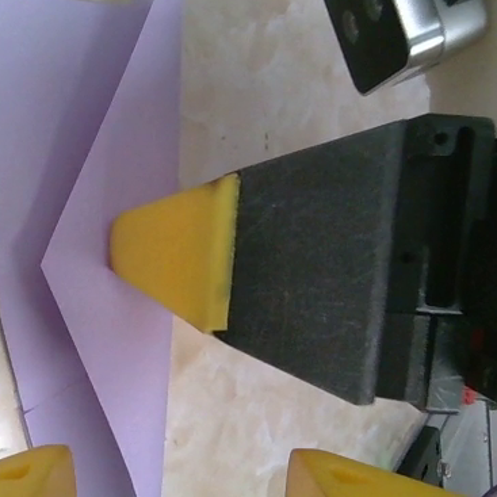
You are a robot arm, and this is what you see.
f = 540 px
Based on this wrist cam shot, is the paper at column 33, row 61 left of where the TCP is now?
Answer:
Yes
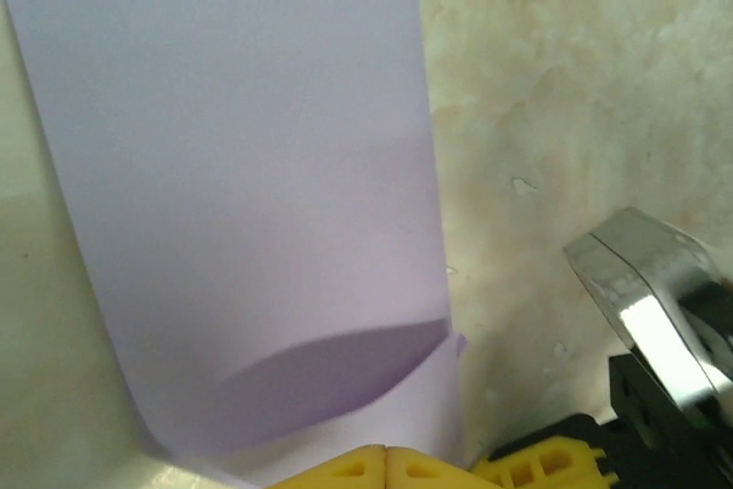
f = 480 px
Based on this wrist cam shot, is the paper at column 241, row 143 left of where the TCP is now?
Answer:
Yes
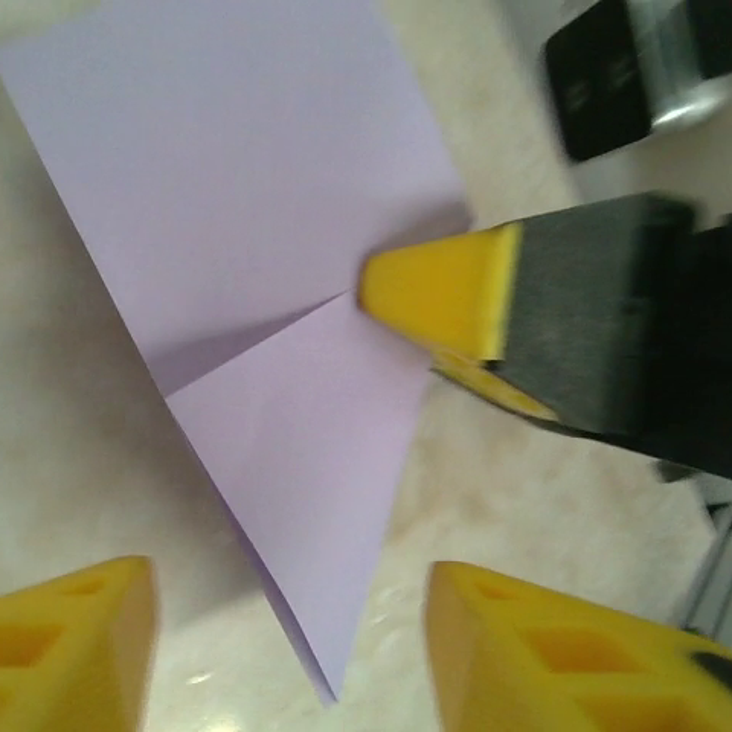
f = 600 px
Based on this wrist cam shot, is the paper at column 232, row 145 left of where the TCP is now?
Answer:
Yes
